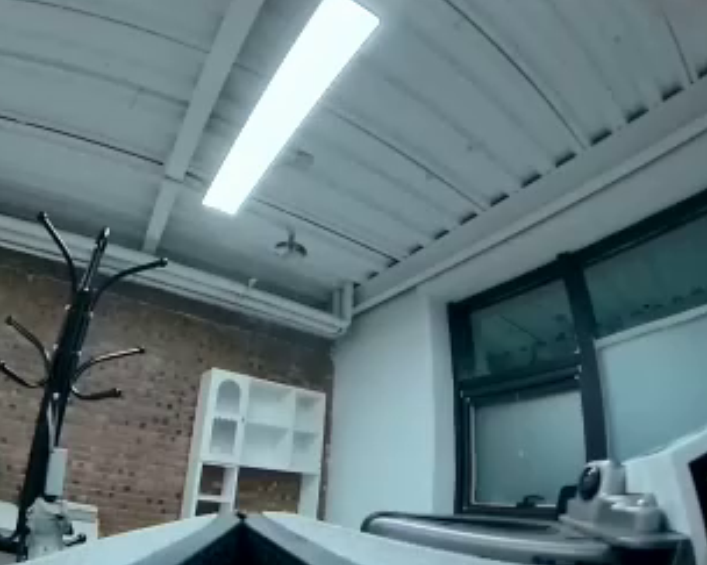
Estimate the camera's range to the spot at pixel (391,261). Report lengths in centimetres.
~294.1 centimetres.
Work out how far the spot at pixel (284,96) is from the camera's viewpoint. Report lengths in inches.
~50.8 inches.
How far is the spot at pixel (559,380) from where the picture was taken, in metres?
~2.119 metres.
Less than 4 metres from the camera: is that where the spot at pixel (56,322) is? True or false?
True.
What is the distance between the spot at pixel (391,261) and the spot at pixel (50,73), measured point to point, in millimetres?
~2600 millimetres.
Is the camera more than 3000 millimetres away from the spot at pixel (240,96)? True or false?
False.
